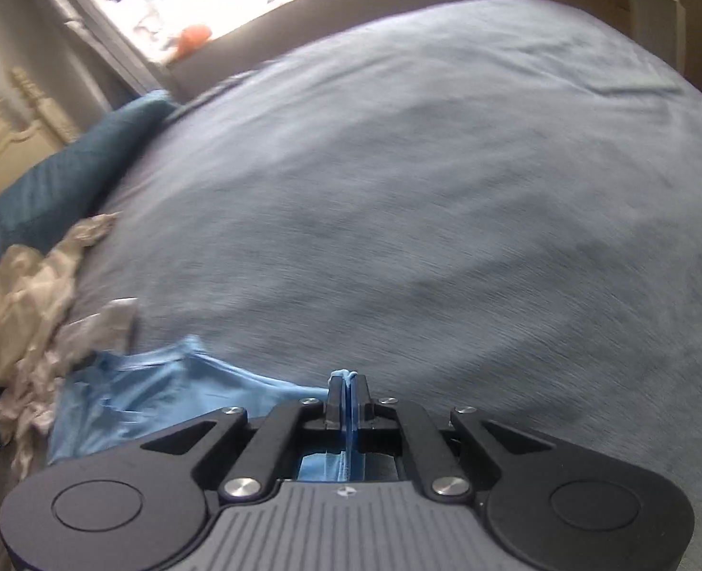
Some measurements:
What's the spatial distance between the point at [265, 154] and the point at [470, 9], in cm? They're about 65.4 centimeters apart.
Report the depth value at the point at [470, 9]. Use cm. About 65.6 centimeters.
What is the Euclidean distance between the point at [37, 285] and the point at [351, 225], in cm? Around 74.0 centimeters, point to point.
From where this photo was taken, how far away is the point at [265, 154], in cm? The point at [265, 154] sits about 52.7 centimeters away.
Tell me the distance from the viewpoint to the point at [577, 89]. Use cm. Roughly 35.0 centimeters.
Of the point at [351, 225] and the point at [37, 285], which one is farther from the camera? The point at [37, 285] is farther.
